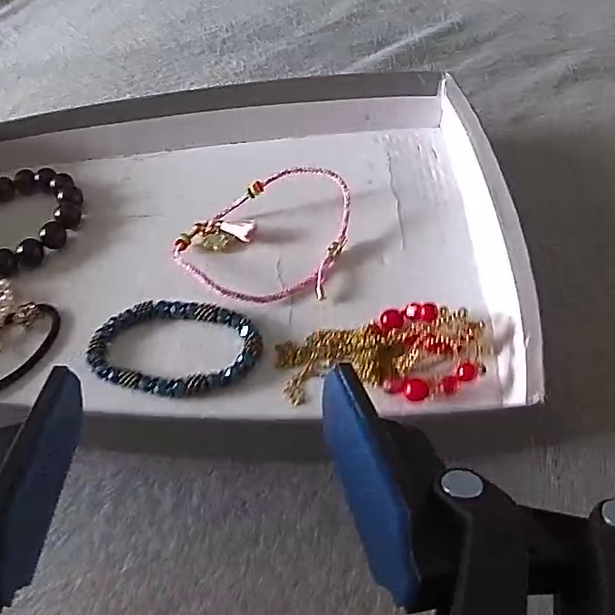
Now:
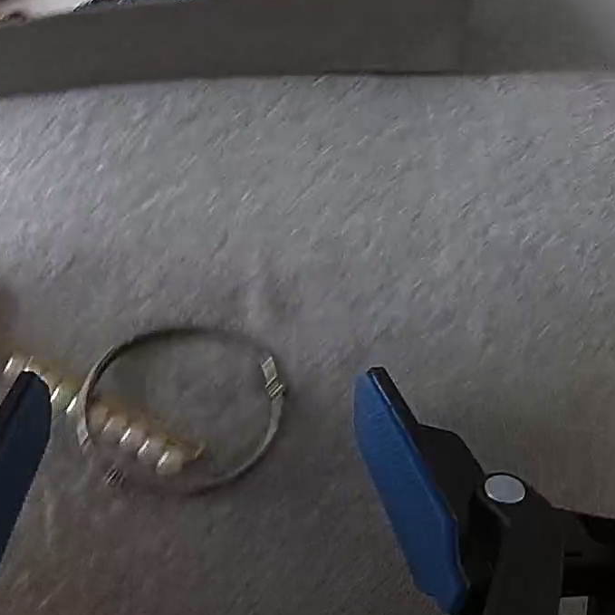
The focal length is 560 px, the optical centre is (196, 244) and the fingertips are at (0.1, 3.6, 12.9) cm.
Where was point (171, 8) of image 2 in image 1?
[210, 422]
